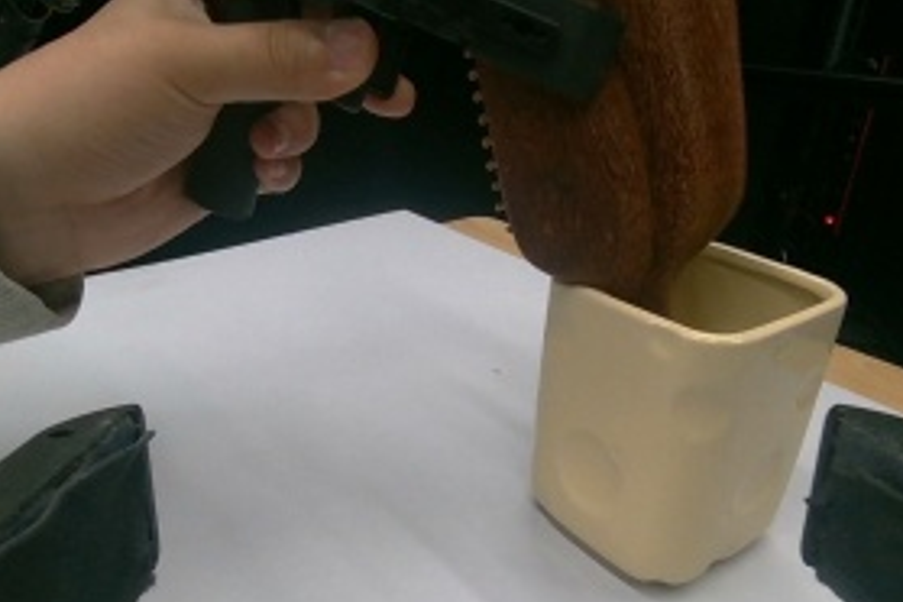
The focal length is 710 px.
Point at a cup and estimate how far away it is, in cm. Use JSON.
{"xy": [678, 435], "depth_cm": 22.6}
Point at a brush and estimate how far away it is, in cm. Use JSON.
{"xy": [623, 144], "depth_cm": 21.4}
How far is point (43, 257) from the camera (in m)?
0.226
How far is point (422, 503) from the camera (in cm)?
31.3
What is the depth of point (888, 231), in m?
1.620
